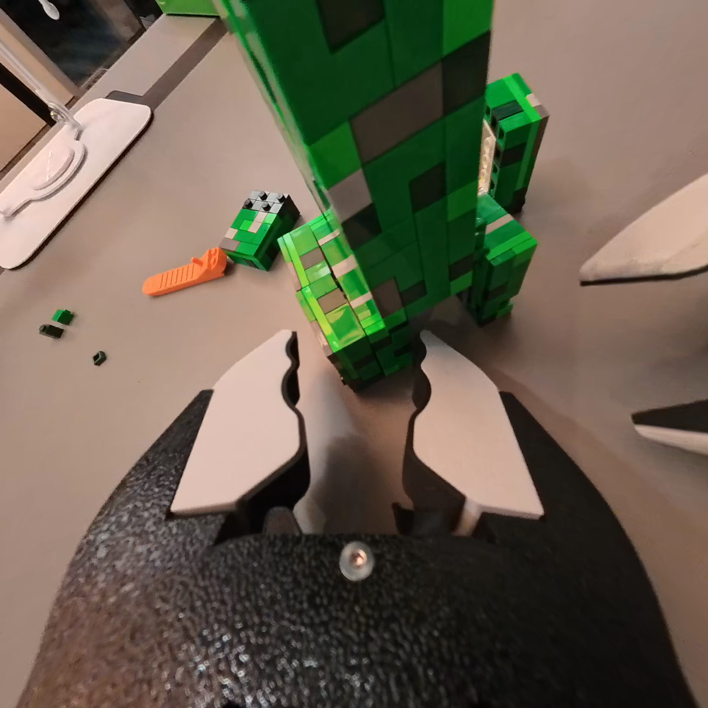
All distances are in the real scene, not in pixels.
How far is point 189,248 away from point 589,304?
0.844ft

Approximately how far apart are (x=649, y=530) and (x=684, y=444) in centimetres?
3.8

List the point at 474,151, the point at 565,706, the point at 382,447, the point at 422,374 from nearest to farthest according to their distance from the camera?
the point at 565,706
the point at 474,151
the point at 422,374
the point at 382,447

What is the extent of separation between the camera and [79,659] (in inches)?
1.66

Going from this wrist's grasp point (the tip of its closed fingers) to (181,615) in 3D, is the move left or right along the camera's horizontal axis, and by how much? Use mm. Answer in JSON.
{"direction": "left", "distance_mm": 26}

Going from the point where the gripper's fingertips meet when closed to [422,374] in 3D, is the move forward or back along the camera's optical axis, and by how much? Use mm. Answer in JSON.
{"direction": "back", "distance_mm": 45}

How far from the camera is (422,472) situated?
0.07 m

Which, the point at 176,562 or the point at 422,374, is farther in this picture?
the point at 422,374

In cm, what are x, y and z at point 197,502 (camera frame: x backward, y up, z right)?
(-6.2, -3.1, -3.3)

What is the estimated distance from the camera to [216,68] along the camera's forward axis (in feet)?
1.05

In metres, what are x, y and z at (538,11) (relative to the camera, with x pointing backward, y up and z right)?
(-0.205, 0.236, 0.128)

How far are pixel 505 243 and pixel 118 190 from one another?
0.36 meters

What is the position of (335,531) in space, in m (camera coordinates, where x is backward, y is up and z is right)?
(-0.130, -0.078, -0.008)

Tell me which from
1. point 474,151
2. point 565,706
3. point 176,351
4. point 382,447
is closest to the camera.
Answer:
point 565,706

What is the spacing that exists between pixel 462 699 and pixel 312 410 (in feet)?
0.40

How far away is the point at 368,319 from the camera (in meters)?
0.10

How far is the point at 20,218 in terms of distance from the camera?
1.053ft

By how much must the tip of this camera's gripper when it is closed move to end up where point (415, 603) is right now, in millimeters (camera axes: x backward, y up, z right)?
(99, -47, 9)

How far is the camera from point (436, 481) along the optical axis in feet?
0.22

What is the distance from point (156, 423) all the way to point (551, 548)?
19.9 cm

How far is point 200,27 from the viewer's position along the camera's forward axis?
0.37 m

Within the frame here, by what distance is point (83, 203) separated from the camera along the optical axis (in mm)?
303

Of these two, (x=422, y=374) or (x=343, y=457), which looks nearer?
(x=422, y=374)

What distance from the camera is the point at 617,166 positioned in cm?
15.0

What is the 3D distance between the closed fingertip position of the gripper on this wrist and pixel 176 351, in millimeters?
128

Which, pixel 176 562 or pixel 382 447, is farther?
pixel 382 447

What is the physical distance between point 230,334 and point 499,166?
0.17 m
